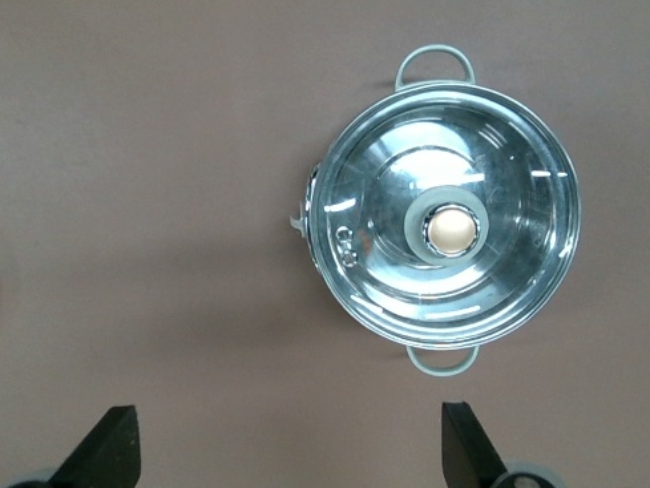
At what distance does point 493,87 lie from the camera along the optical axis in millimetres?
562

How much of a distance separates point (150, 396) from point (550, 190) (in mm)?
528

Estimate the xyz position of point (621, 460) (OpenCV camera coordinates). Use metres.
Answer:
(0.357, 0.261, 0.624)

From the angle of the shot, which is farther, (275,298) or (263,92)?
(275,298)

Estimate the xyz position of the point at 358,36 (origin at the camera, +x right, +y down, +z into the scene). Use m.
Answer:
(0.037, -0.231, 0.562)

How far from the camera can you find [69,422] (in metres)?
0.67

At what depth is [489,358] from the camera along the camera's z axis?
2.018 ft

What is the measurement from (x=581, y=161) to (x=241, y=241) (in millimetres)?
399

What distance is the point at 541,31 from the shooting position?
1.793ft

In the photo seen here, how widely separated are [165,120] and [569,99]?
45.7 cm

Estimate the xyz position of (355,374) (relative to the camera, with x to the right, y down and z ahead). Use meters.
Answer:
(0.037, 0.158, 0.633)

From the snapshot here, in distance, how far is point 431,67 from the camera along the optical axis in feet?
1.85

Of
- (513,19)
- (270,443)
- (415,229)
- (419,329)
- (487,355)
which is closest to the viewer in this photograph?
(415,229)

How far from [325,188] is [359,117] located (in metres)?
0.07

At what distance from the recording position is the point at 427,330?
1.589 feet

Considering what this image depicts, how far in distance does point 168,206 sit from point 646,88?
21.86 inches

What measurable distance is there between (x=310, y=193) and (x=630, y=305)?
39.9 centimetres

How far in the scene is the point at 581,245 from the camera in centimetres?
58.4

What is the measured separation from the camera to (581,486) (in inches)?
24.95

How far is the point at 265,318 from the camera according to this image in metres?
0.63

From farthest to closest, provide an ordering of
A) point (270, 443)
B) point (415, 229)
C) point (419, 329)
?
point (270, 443) → point (419, 329) → point (415, 229)

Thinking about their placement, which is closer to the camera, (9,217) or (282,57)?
(282,57)

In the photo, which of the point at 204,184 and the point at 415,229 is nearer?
the point at 415,229
